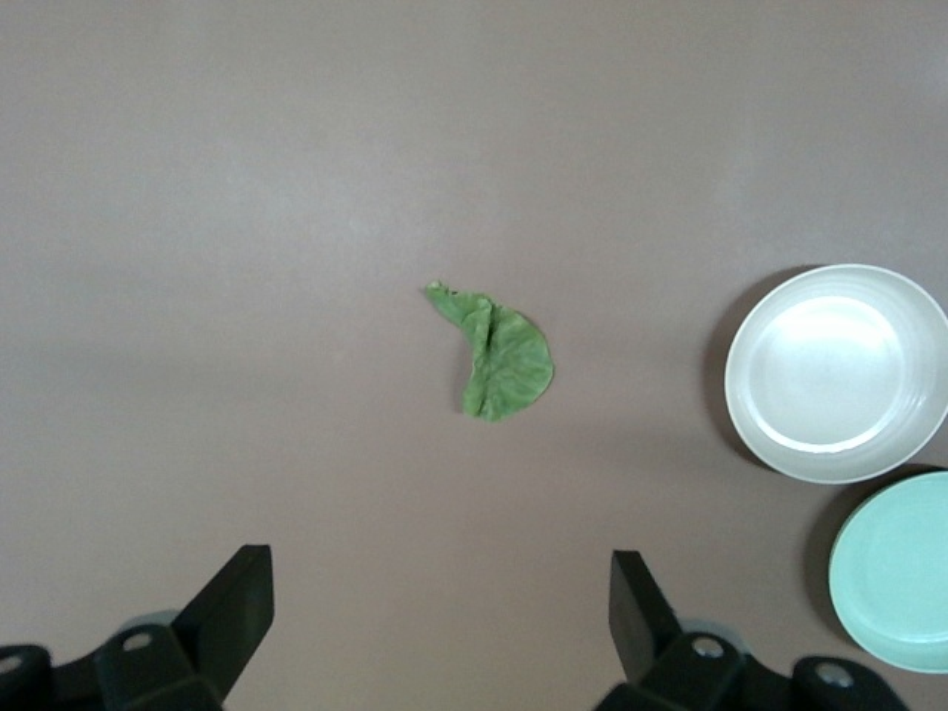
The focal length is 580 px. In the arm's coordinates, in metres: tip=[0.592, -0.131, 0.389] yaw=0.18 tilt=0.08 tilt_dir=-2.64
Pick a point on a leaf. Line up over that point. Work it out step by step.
Leaf: at (511, 369)
Spot straight below the gripper: (498, 381)
Offset right in the picture ≈ 0.013 m
Offset up in the picture ≈ 0.012 m
Picture right, in the arm's axes = (cos(yaw), sin(yaw)) = (cos(0.18), sin(0.18)) = (0.984, 0.179)
Picture up, in the arm's axes = (-sin(yaw), cos(yaw)) = (-0.179, 0.984)
Move = offset right × picture right + offset up × picture up = 0.013 × (0.984, 0.179) + 0.012 × (-0.179, 0.984) = (0.011, 0.014) m
Goal = tip + move = (0.592, -0.131) + (0.011, 0.014) = (0.603, -0.117) m
Length of the move = √(0.011² + 0.014²) = 0.018 m
Lined up to begin with (within 0.02 m)? 0.018 < 0.02, so yes
